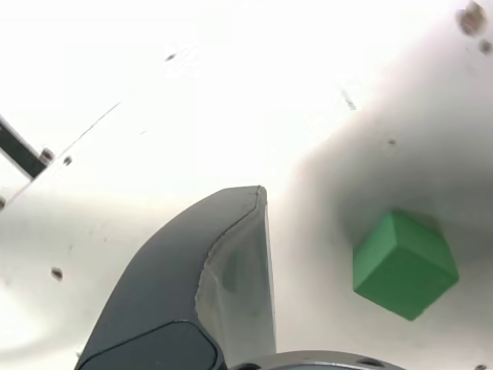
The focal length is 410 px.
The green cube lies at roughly 21.5 centimeters from the camera.
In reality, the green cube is 5.1 centimeters wide.
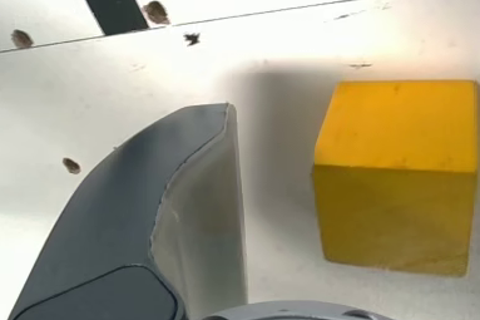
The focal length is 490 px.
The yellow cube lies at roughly 12.1 centimeters from the camera.
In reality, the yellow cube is 3.8 centimeters wide.
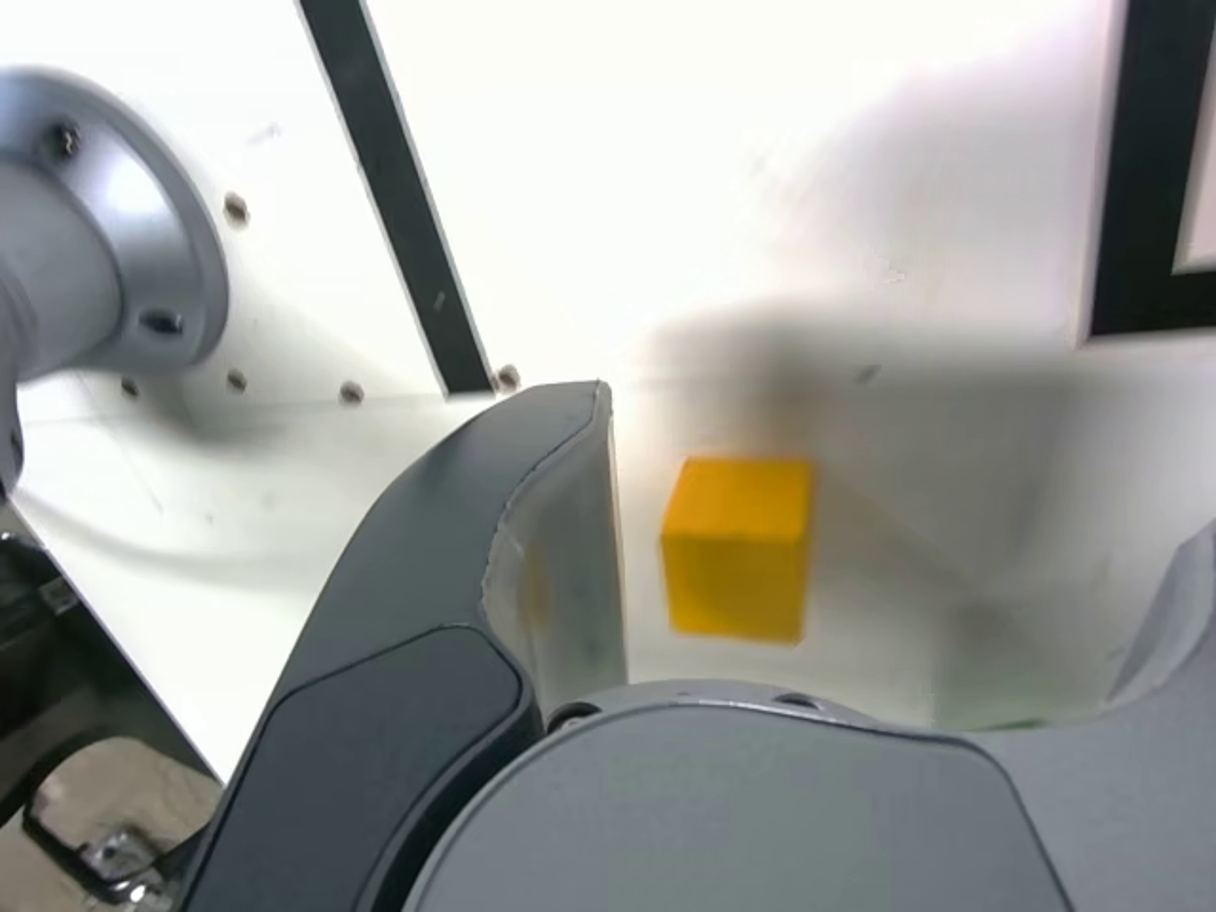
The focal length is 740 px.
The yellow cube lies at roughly 20.8 centimeters from the camera.
